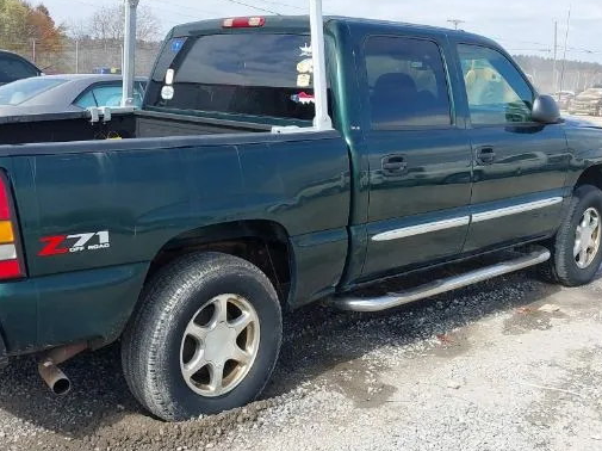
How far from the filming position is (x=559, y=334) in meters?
5.19

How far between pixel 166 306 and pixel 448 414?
154 centimetres

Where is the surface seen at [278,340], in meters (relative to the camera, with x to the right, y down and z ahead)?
(-0.11, 0.57, 3.82)

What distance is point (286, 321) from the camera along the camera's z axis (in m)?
5.05

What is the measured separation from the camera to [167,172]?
3225 mm

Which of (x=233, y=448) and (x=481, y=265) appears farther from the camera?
(x=481, y=265)

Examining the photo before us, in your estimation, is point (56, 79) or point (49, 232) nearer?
point (49, 232)

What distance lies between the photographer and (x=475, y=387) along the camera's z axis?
4.22m

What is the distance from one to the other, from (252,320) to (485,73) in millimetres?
2533

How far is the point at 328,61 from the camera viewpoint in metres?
4.13

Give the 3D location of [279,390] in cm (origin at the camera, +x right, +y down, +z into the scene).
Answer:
(-11, 86, 403)

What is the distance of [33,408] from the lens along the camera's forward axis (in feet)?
12.0

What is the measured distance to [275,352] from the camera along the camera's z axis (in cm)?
384

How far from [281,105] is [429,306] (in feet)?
6.67

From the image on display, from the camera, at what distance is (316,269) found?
397cm

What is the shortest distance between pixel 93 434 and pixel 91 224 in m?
1.04

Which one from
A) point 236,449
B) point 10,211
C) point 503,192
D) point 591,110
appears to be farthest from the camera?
point 591,110

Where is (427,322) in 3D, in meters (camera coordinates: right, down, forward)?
(0.85, 0.66, 5.23)

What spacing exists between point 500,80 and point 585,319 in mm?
1798

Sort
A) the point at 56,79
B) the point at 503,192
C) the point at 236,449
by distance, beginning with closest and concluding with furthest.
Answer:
the point at 236,449 → the point at 503,192 → the point at 56,79

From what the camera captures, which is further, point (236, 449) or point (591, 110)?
point (591, 110)

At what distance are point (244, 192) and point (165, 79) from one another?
1.92 m

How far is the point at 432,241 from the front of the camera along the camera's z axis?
4622 mm
